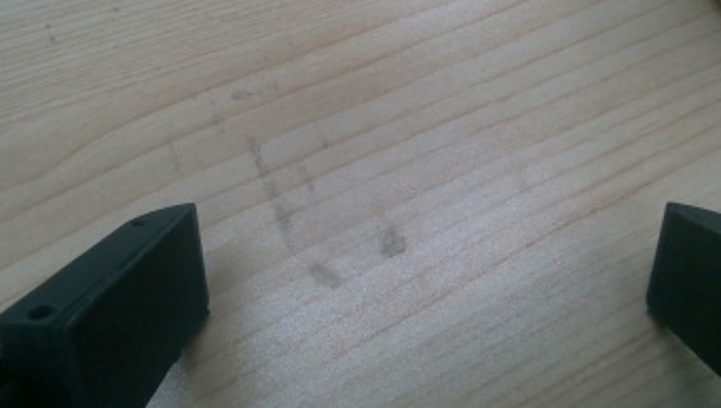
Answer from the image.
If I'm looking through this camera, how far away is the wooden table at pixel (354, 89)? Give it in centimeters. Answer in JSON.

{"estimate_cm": 12.4}

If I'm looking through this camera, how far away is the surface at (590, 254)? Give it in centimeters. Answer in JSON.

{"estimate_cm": 10.3}

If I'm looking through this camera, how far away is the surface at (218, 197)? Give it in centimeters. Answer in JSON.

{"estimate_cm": 11.2}

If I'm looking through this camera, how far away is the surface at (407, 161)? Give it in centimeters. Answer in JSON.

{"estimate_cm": 11.4}

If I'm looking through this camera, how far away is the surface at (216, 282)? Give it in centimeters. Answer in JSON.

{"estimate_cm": 10.3}

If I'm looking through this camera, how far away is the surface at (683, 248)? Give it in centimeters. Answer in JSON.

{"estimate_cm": 7.6}

